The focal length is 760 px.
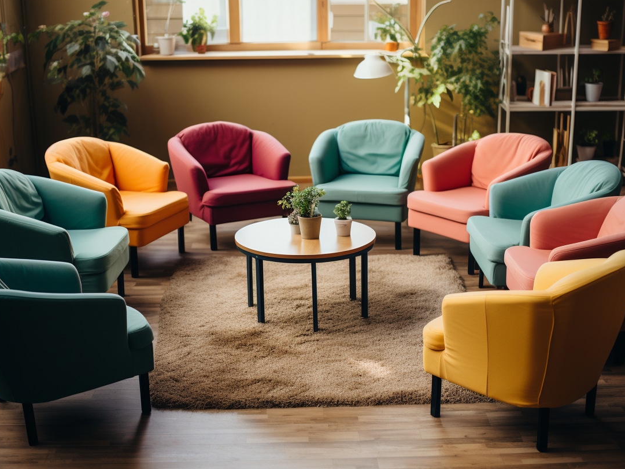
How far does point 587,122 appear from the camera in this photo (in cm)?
747

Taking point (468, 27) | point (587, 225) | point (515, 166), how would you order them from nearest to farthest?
point (587, 225) → point (515, 166) → point (468, 27)

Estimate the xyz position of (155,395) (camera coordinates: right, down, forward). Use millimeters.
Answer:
(-755, 771, 3621)

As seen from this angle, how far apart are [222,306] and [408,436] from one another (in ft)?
5.64

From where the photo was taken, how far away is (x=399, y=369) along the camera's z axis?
3.88m

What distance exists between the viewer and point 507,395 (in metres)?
3.17

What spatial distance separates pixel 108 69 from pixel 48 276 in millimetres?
3407

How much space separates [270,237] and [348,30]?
11.6 ft

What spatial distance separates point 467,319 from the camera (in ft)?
10.2

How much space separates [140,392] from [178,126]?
4.29 meters

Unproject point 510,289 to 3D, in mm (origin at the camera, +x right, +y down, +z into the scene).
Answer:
(1091, 303, 4202)

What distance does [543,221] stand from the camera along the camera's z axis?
13.6ft

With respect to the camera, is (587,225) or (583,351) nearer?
(583,351)

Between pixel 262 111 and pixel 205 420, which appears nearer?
pixel 205 420

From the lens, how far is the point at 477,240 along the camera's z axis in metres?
4.60

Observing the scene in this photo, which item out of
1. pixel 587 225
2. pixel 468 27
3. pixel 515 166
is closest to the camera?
pixel 587 225

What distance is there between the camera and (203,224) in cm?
642

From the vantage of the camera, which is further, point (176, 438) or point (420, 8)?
point (420, 8)

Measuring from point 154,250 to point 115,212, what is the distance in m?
0.83

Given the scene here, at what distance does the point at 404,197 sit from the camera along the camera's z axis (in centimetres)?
554

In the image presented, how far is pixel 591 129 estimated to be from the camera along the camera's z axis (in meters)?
7.49

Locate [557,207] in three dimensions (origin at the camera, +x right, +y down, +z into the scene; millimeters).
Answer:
(1346, -150, 4191)

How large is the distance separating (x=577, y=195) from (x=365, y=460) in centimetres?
224
